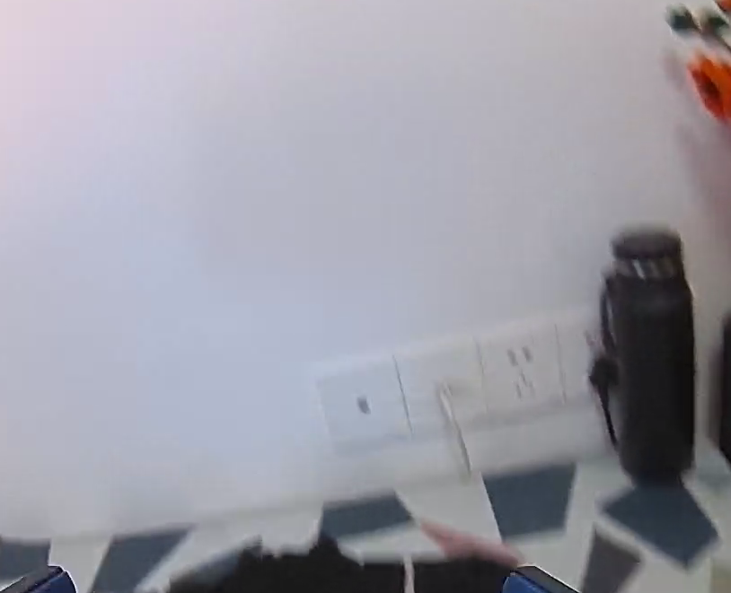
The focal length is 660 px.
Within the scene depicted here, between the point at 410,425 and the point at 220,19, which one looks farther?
the point at 410,425

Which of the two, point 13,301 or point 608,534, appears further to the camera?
point 13,301

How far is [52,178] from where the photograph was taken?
0.637m

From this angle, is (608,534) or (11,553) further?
(11,553)

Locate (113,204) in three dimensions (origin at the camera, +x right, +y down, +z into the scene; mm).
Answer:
(-252, -100, 645)

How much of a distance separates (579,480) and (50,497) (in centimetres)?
62.5

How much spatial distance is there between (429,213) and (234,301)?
0.213 metres

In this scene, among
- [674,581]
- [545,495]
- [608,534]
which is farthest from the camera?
[545,495]

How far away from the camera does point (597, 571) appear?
526mm

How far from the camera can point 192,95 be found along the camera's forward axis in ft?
2.025

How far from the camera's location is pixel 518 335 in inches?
26.54

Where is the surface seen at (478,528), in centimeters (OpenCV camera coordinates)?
(11.4, 22.3, 62.2)

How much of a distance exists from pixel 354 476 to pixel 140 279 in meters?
0.315

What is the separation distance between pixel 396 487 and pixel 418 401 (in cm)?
10.7

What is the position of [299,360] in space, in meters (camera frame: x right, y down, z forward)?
(-0.068, 0.065, 0.687)

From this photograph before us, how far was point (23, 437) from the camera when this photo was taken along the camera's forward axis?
71.7cm

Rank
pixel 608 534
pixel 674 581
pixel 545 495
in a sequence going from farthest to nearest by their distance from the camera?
pixel 545 495 > pixel 608 534 > pixel 674 581

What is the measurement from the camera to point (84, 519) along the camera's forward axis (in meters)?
0.746

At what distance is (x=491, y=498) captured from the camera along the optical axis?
0.663 metres

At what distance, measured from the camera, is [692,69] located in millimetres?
531

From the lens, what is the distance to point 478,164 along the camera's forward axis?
2.078 ft

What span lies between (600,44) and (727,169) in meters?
0.185

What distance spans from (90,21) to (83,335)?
33.8 cm
